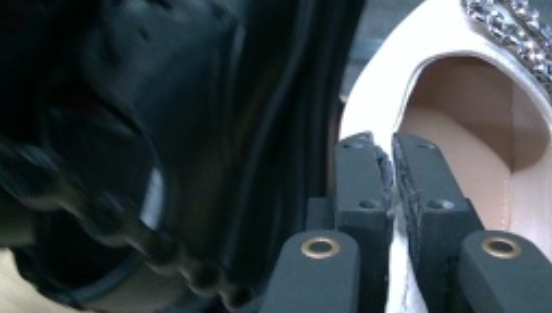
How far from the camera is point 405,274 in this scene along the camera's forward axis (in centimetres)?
8.2

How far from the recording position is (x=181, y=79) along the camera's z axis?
0.727 feet

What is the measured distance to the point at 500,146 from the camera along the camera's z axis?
16.8cm

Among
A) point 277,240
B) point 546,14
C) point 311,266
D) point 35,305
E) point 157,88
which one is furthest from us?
point 546,14

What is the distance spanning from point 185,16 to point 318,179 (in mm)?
104

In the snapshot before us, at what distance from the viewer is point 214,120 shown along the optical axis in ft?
0.75

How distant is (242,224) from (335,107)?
0.08 metres

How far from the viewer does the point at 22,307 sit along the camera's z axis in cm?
51.6

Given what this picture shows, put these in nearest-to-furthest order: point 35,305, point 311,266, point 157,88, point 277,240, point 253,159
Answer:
1. point 311,266
2. point 157,88
3. point 253,159
4. point 277,240
5. point 35,305

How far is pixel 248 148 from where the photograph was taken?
242 mm

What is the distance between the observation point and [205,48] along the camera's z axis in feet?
0.74

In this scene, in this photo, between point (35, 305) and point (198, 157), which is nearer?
point (198, 157)

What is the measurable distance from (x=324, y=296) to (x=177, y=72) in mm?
176

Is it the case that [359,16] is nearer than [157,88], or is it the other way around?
[157,88]

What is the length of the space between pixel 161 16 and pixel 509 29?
6.06 inches

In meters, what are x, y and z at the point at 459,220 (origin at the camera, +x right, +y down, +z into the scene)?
(0.031, 0.011, 0.077)

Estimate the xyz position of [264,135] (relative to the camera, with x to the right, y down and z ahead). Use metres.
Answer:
(-0.005, -0.011, 0.246)

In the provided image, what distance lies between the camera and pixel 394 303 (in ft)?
0.26

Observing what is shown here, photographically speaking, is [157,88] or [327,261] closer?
[327,261]

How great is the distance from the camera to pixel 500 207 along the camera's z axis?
0.17 meters

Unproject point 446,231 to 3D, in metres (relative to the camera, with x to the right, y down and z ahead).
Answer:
(0.029, 0.013, 0.078)

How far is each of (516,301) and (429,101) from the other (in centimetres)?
12.1
